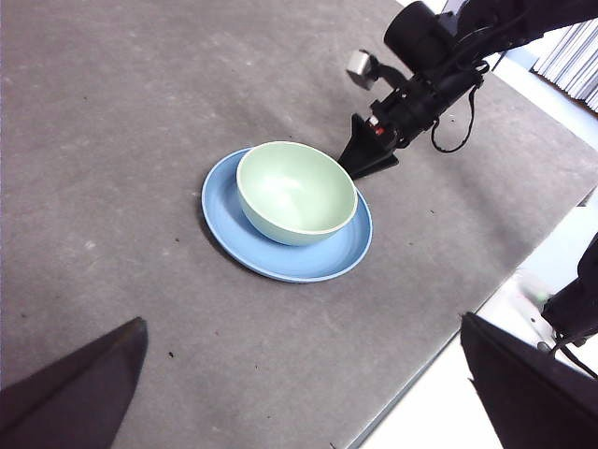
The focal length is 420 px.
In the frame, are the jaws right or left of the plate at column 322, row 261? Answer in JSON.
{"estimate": "left"}
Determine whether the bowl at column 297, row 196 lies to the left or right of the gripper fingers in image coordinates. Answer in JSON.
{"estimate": "left"}
